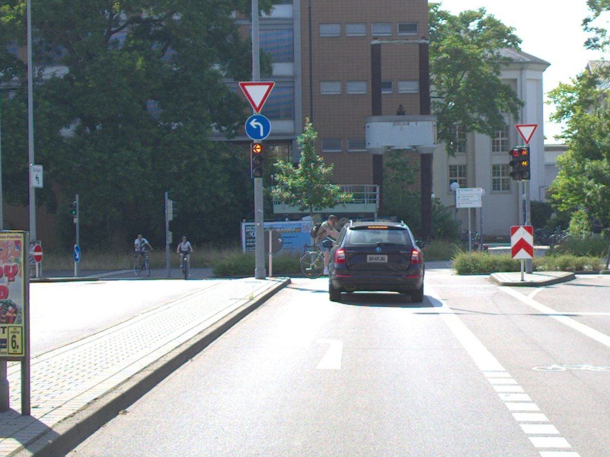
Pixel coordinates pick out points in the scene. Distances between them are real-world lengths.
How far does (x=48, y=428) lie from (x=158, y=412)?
221 cm

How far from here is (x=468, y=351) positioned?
19101 mm

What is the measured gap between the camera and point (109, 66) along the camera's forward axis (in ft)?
248

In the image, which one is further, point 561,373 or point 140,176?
point 140,176

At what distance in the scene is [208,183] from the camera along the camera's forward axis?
78100 mm

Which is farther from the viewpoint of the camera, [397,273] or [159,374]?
[397,273]

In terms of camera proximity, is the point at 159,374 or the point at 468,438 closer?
the point at 468,438

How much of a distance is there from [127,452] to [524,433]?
2972mm

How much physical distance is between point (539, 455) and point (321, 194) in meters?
55.2

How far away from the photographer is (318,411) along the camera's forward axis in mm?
12939

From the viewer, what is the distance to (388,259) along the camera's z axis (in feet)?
96.8

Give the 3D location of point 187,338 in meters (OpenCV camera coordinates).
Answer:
(-1.34, 1.24, 18.94)

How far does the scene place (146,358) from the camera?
1612cm

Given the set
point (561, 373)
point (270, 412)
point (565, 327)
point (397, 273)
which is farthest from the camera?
point (397, 273)

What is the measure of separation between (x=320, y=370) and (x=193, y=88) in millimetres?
63137

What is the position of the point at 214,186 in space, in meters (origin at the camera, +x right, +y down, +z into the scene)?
(-4.24, -1.95, 78.03)

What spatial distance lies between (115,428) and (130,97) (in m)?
64.9

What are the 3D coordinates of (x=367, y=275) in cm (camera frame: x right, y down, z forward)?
(110, 81, 2913)

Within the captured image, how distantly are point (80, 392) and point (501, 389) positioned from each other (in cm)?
395

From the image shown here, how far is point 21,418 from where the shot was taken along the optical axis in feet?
37.3

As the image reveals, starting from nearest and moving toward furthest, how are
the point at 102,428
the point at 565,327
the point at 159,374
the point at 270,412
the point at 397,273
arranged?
the point at 102,428
the point at 270,412
the point at 159,374
the point at 565,327
the point at 397,273

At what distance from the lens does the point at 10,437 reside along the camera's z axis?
10.3 m

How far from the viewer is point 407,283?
29443 millimetres
